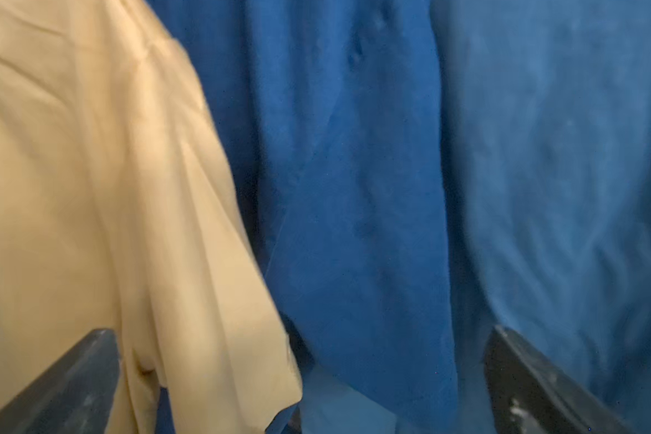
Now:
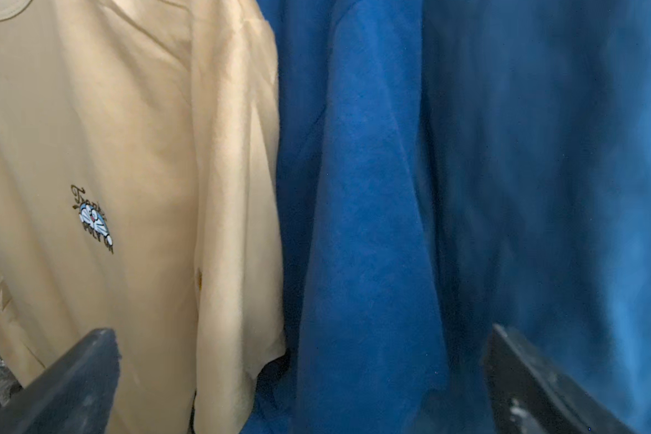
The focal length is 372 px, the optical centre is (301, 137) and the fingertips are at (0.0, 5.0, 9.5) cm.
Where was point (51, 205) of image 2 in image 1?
out of view
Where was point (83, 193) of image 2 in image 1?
out of view
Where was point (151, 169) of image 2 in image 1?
[42, 237]
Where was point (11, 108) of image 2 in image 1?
out of view
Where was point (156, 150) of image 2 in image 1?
[47, 213]
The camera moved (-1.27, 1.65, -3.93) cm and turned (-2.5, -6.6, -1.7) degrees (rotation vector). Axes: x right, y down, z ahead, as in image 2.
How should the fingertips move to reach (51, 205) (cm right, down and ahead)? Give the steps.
In image 1: out of view, so can't triangulate
Estimated depth ~ 27.8 cm
Right of the camera ~ -18.7 cm
Down from the camera ~ 4.7 cm
Offset = (right, down, depth) - fingertips = (-18.7, 4.7, 27.8) - (0.0, 5.0, 9.5) = (-18.7, -0.3, 18.3) cm
Between the fingers? no
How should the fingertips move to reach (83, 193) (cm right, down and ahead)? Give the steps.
In image 1: out of view, so can't triangulate
Estimated depth ~ 26.2 cm
Right of the camera ~ -15.4 cm
Down from the camera ~ 3.6 cm
Offset = (right, down, depth) - fingertips = (-15.4, 3.6, 26.2) - (0.0, 5.0, 9.5) = (-15.4, -1.4, 16.7) cm
Between the fingers? no
